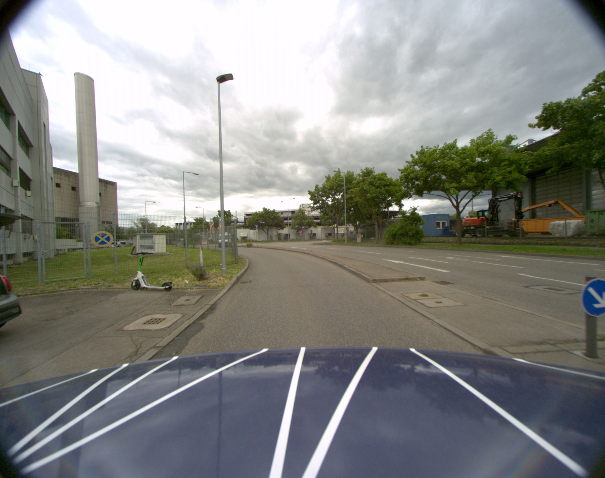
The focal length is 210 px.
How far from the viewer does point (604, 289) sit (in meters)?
5.71

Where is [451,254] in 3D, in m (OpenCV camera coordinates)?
(10.34, 0.95, 14.85)

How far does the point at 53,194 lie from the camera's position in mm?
26478

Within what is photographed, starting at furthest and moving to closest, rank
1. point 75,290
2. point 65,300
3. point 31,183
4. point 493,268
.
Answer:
point 31,183 > point 493,268 > point 75,290 > point 65,300

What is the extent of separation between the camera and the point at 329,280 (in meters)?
8.15

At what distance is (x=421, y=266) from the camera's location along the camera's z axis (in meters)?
10.4

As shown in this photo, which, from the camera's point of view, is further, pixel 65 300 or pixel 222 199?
pixel 222 199

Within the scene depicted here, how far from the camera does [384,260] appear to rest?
13086mm

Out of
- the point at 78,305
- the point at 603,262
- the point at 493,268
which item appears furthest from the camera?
the point at 603,262

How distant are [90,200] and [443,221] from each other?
367ft

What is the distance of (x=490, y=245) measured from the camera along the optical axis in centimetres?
1860

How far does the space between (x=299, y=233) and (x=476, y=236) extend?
5716cm

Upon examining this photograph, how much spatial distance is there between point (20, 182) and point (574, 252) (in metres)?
37.5

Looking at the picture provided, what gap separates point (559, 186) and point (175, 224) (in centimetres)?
3878

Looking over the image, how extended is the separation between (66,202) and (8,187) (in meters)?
91.6

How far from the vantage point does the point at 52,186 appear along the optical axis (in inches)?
1042

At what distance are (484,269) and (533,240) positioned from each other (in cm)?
1269

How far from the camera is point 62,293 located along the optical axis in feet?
20.7

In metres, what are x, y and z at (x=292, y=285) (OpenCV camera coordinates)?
(-0.41, 1.56, 7.49)

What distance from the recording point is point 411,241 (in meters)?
22.4

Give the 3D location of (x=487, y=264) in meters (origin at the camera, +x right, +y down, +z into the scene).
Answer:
(9.07, 1.12, 10.45)

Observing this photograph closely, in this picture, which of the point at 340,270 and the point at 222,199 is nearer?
the point at 222,199

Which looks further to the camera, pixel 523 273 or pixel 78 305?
pixel 523 273
